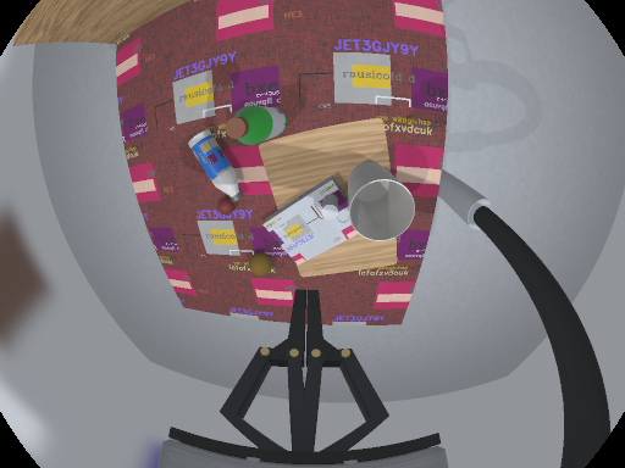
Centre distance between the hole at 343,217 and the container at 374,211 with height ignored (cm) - 9.0 centimetres
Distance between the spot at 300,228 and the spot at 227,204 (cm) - 18.4 centimetres
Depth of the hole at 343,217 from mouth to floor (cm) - 0.3 centimetres
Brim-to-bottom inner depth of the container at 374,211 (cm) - 15.7 centimetres
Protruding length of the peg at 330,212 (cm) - 5.7 centimetres
